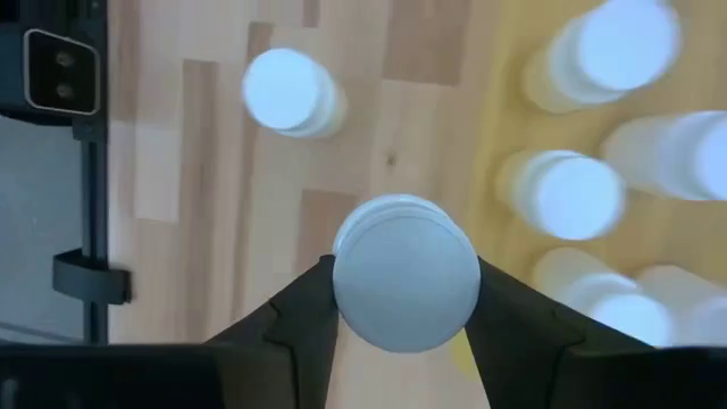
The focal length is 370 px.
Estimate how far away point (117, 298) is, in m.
0.265
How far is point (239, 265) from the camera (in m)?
0.257
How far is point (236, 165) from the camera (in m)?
0.246
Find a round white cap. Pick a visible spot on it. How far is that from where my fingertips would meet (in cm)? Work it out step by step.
Where the fingertips would meet: pixel (401, 270), depth ≈ 10.9 cm
Round white cap: pixel (629, 43), depth ≈ 14.2 cm
Ahead = object depth − fingertip depth = 14.2 − 10.9 = 3.3 cm
Right of the fingertips ≈ 9.2 cm
Down from the fingertips ≈ -8.2 cm
Distance = √(ahead² + right² + down²) = √(3.3² + 9.2² + (-8.2)²) = 12.8 cm
